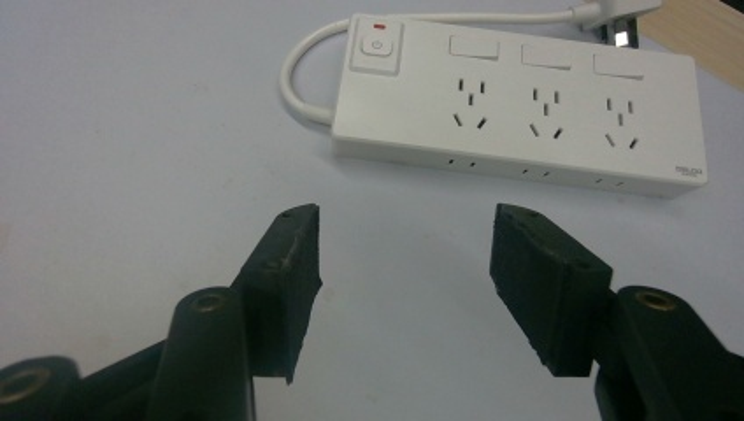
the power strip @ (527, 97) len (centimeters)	21
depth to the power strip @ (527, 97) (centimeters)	22
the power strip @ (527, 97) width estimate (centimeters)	9
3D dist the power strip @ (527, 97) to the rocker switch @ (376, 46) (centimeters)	9
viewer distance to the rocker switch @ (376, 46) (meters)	0.22
